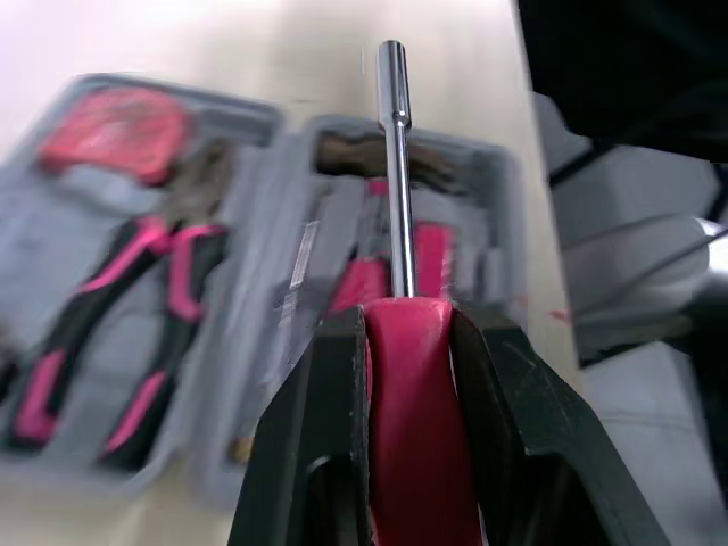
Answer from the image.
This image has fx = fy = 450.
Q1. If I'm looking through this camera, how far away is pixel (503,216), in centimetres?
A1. 22

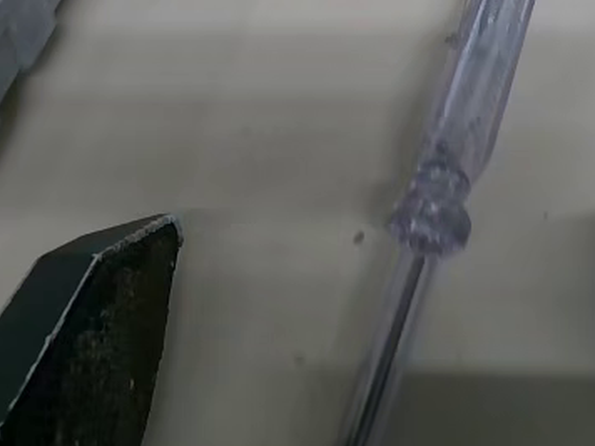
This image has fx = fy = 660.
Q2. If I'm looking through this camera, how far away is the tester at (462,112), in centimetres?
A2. 10

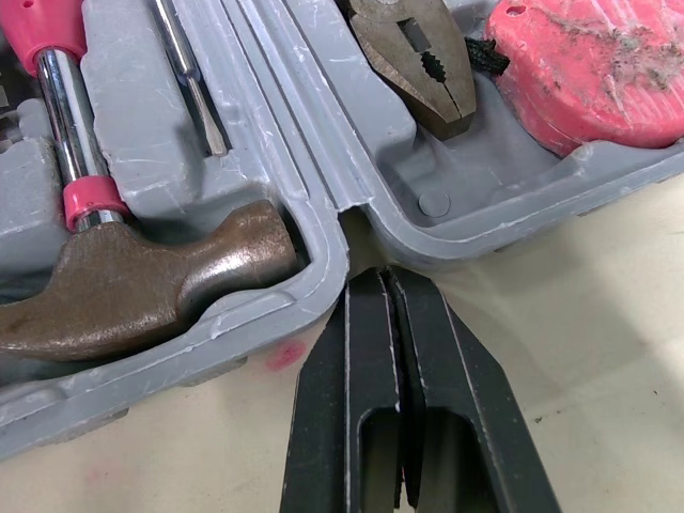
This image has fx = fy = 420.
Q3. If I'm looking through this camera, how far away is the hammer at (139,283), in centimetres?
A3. 8

